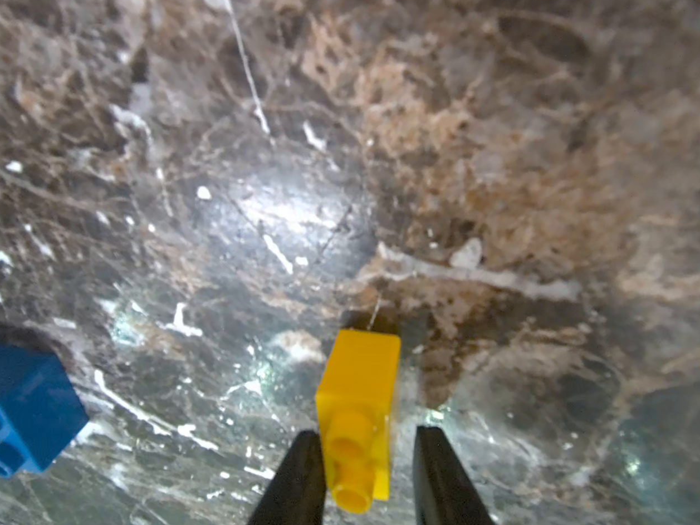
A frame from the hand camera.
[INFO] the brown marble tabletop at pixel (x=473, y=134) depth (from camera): 65 mm.
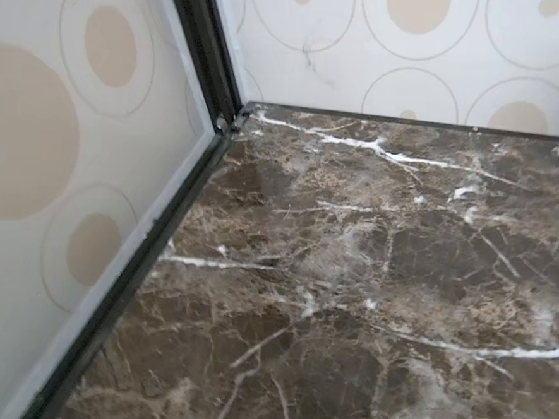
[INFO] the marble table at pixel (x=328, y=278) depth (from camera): 309 mm.
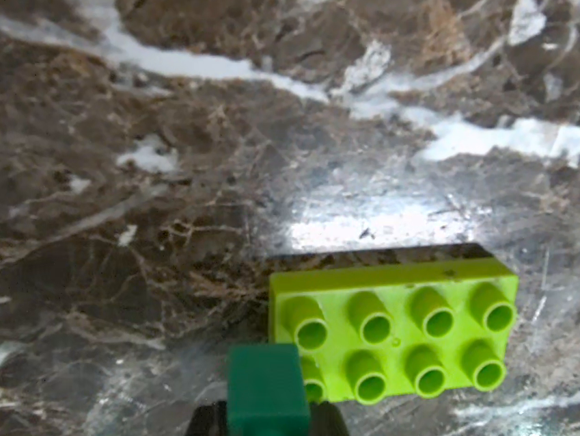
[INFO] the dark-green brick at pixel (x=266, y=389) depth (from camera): 93 mm.
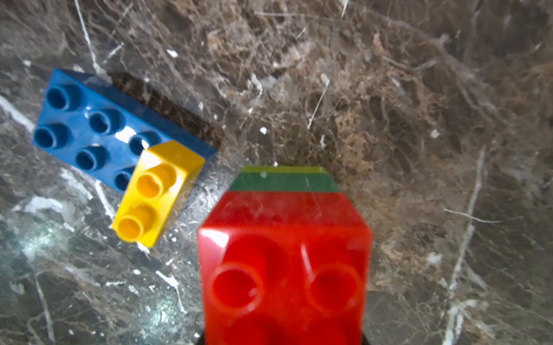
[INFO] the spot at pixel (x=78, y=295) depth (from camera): 135 mm.
